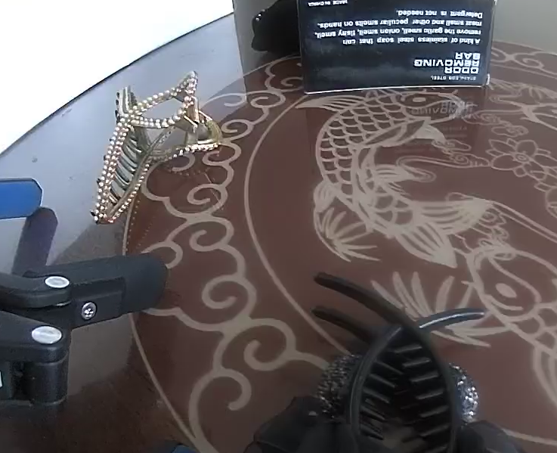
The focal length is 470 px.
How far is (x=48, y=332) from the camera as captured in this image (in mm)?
97

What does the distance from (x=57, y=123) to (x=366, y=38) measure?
8.18 inches

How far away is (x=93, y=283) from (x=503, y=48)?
0.29m

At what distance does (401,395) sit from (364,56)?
18.4 cm

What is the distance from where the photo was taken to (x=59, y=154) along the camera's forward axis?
25.7 cm

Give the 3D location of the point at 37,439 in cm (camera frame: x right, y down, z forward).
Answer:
(-8.3, 6.3, 12.6)

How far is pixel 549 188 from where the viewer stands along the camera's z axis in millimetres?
170

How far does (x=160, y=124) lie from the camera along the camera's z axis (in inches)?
8.58

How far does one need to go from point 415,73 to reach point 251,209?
0.406 feet

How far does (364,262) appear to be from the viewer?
155 millimetres

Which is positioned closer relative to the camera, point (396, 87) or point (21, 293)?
point (21, 293)

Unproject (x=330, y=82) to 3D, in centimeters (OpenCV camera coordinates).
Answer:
(2.5, -7.9, 24.4)

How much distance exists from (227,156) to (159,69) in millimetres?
147

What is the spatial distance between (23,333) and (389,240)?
0.12 metres

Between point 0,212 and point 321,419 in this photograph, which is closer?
point 321,419

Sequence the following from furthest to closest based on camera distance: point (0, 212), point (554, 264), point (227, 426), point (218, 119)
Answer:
point (218, 119), point (0, 212), point (554, 264), point (227, 426)

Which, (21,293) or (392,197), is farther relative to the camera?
(392,197)

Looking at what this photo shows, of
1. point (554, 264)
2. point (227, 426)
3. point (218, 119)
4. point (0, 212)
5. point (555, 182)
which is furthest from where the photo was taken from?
point (218, 119)

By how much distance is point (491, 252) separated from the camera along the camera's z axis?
149mm

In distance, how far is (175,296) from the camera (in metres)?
0.16

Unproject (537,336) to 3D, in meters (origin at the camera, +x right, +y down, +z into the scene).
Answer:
(0.078, 0.032, 0.122)

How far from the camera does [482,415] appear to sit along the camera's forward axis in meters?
0.11

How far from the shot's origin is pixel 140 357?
0.467ft
